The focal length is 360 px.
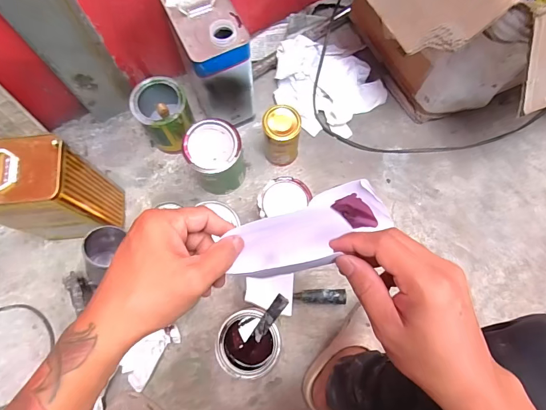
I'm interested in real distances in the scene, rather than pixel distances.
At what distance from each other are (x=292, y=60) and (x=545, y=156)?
0.58 meters

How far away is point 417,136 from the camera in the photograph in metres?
0.79

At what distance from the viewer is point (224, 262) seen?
0.874ft

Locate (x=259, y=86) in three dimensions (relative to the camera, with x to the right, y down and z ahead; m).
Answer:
(-0.031, -0.276, 0.832)

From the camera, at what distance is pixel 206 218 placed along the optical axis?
0.936 ft

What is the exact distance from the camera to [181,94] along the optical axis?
0.68 m

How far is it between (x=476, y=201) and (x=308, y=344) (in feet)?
1.49

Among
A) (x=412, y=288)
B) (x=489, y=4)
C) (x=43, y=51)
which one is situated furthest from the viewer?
(x=43, y=51)

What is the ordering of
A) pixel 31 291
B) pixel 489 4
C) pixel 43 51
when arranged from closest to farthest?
pixel 489 4
pixel 43 51
pixel 31 291

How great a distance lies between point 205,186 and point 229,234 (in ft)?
1.59

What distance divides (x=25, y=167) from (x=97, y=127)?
305 millimetres

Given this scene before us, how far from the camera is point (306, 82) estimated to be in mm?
792

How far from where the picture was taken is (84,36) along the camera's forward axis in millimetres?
592

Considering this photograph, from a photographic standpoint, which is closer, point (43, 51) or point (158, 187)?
point (43, 51)

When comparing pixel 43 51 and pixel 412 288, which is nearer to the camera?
pixel 412 288

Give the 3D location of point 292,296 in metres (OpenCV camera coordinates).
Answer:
(0.039, 0.177, 0.693)

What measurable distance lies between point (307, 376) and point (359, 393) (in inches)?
7.69

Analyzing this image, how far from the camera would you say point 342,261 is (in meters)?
0.27

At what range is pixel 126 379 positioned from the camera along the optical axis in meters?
0.66

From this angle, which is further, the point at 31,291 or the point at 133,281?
the point at 31,291

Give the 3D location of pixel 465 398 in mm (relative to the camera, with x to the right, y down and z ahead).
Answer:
(122, 123, 228)

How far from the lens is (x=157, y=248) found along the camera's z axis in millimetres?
249

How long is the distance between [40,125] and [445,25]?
0.72 metres
